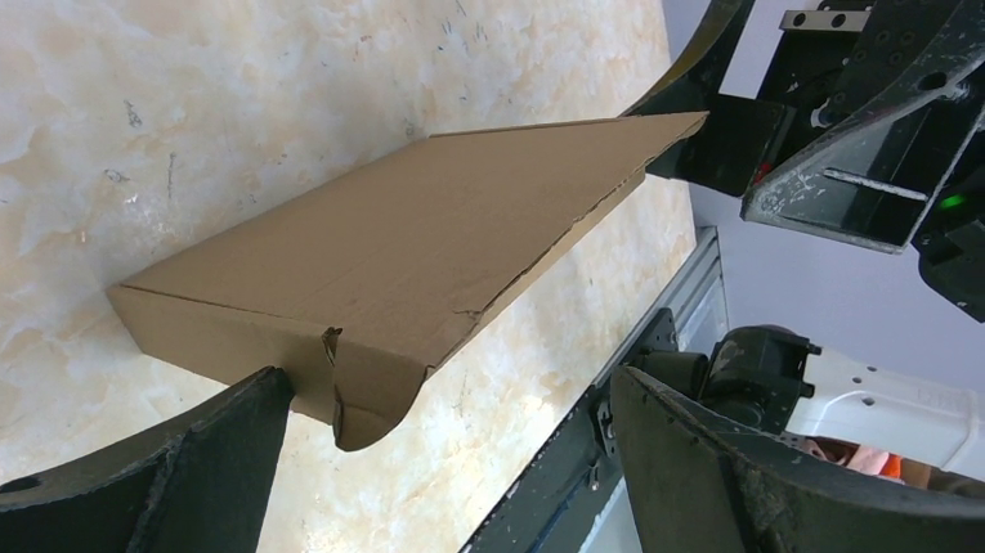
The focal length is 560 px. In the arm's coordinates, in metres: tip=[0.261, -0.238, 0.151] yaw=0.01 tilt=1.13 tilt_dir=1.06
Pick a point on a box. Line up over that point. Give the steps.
Box: pixel (353, 283)
Where the gripper would land: (217, 359)
Offset right in the picture ≈ -0.015 m, ignoring height (the point only appears right of the landing spot because of the viewpoint)
Offset up in the picture ≈ 0.026 m
Picture right, in the arm's axes = (cos(yaw), sin(yaw)) = (cos(0.01), sin(0.01)) = (1.000, 0.010)
Picture up, in the arm's axes = (-sin(yaw), cos(yaw)) = (-0.010, 1.000)
Move = offset right × picture right + offset up × picture up = -0.015 × (1.000, 0.010) + 0.026 × (-0.010, 1.000) = (-0.015, 0.026) m
Goal = tip + move = (0.261, -0.238) + (-0.015, 0.026) = (0.246, -0.212) m
Length of the move = √((-0.015)² + 0.026²) = 0.030 m
Lined up already (within 0.02 m)? 0.030 ≥ 0.02, so no
